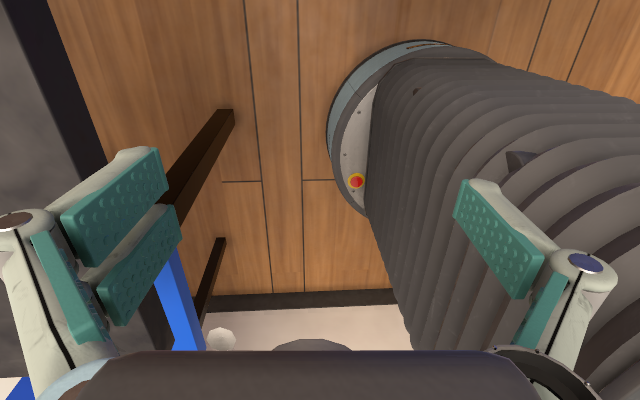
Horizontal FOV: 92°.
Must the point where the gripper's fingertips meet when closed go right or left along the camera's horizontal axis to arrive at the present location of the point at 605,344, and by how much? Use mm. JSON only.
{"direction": "right", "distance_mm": 173}

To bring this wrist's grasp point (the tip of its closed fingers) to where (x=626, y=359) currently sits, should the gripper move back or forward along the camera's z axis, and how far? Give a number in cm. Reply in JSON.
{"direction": "forward", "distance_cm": 4.2}

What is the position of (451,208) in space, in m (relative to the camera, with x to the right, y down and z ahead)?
(0.158, 0.010, 0.376)

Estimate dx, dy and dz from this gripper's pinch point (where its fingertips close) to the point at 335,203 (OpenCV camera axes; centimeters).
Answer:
(6.0, 1.5, 103.6)

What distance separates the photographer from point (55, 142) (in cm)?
22.3

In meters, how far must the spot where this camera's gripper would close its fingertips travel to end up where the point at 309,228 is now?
1.095

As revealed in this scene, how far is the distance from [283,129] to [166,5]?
443mm

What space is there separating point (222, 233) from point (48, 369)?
1210 millimetres

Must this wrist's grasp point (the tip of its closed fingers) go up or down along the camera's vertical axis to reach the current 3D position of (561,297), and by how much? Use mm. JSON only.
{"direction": "down", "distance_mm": 25}

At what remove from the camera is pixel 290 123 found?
3.277 ft

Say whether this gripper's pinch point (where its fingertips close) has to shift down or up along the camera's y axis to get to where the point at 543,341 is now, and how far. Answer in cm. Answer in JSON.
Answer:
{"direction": "down", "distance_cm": 3.1}

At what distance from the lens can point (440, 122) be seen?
43.5 centimetres

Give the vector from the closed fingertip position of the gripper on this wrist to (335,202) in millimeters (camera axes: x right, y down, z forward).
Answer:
(60, 11, 1033)

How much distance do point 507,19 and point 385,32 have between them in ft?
1.140

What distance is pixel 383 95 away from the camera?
670 mm

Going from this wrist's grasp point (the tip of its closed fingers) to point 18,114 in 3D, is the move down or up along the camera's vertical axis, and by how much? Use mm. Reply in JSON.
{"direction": "up", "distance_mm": 57}

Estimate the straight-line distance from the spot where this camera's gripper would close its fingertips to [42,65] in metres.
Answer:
0.215

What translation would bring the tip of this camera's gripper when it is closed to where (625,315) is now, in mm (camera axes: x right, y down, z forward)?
(182, 70, 51)

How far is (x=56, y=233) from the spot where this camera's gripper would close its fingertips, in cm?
8.5

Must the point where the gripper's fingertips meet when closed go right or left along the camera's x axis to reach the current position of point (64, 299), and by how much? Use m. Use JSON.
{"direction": "left", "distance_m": 0.045}
